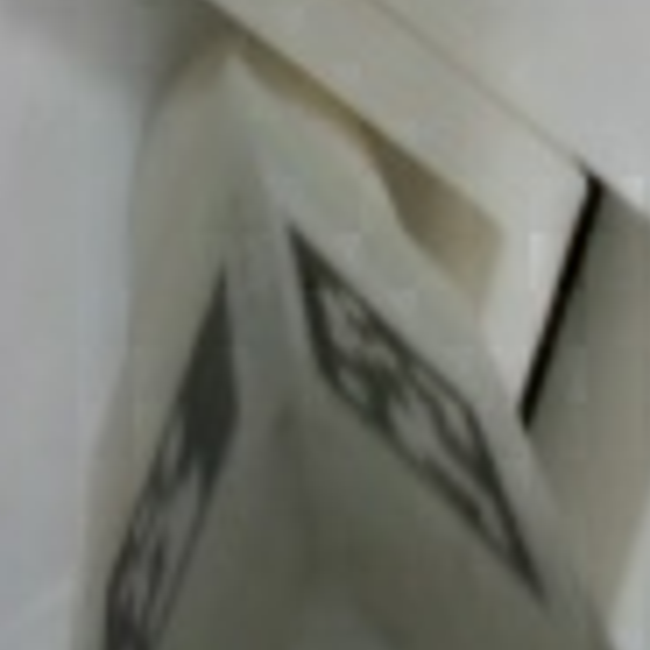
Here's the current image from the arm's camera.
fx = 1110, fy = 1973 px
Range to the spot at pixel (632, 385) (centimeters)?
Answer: 14.1 cm
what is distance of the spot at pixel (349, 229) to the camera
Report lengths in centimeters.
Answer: 10.8 cm
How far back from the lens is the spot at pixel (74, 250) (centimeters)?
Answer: 14.7 cm
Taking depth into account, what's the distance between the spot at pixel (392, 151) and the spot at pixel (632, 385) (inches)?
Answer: 1.4 in
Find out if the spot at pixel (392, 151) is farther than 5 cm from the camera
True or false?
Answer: True
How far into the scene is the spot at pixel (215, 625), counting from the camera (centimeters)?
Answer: 6.8 cm
